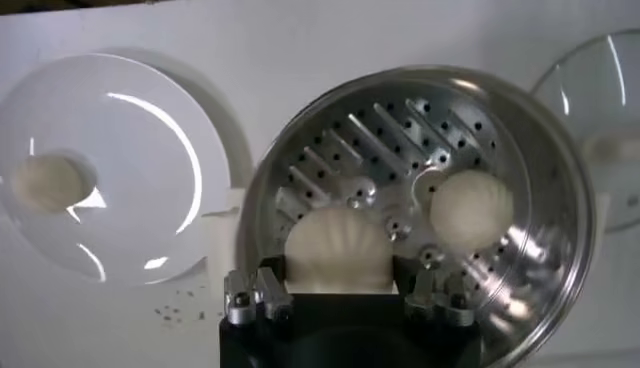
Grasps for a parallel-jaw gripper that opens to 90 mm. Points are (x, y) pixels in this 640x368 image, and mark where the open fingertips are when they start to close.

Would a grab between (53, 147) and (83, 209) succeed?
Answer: No

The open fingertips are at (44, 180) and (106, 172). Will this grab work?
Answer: No

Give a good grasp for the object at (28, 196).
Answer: [[30, 153], [61, 215]]

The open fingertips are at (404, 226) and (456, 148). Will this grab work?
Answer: No

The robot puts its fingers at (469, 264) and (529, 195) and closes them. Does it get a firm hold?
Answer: No

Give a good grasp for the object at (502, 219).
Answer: [[438, 243], [498, 171]]

